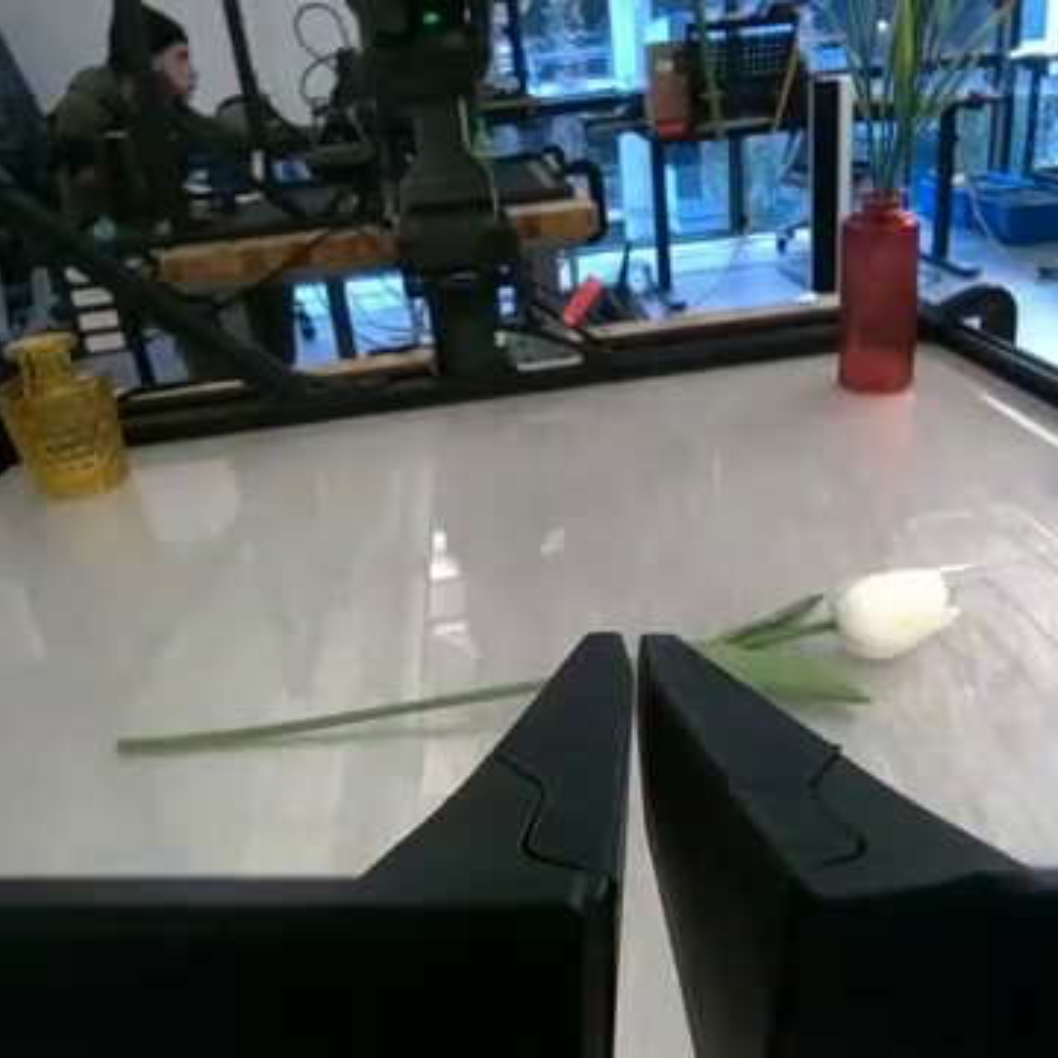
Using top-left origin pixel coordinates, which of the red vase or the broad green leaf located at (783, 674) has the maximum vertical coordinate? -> the broad green leaf
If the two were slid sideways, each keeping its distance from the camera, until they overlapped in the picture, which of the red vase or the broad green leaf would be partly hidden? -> the red vase
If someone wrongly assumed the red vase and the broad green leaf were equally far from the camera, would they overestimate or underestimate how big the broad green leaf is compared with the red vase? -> overestimate
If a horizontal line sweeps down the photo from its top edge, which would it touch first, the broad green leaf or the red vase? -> the red vase
